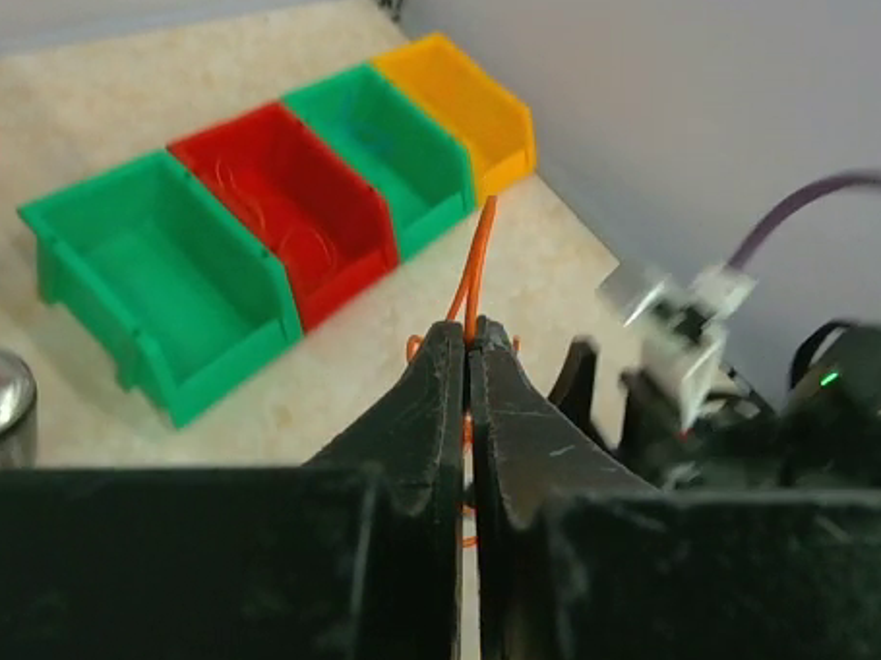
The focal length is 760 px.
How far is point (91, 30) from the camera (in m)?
0.74
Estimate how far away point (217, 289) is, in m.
0.61
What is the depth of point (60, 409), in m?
0.52
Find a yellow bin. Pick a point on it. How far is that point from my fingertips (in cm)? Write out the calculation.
Where the fingertips would meet: pixel (469, 340), depth ~ 14.9 cm
Yellow bin: pixel (440, 78), depth ~ 85.1 cm
Ahead = object depth - fingertip depth = 85.1 - 14.9 = 70.2 cm
Right of the fingertips ~ -2.9 cm
Down from the fingertips ~ -20.4 cm
Distance = sqrt(ahead**2 + right**2 + down**2) = sqrt(70.2**2 + (-2.9)**2 + (-20.4)**2) = 73.2 cm
